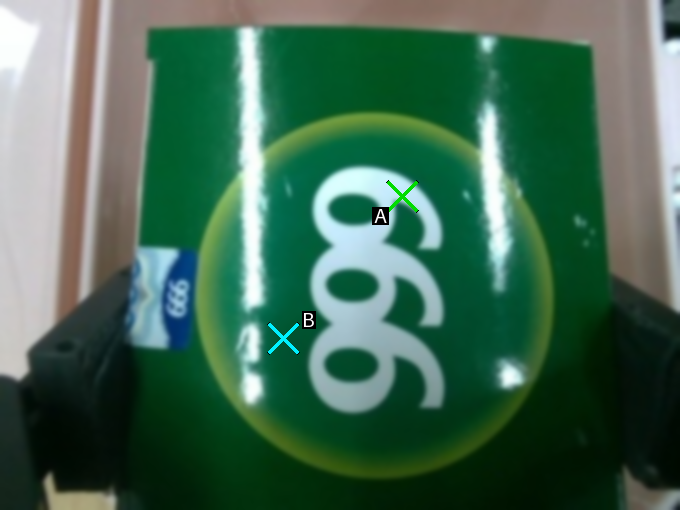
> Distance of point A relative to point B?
0.029 m
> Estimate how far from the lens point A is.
0.075 m
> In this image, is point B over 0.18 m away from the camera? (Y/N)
N
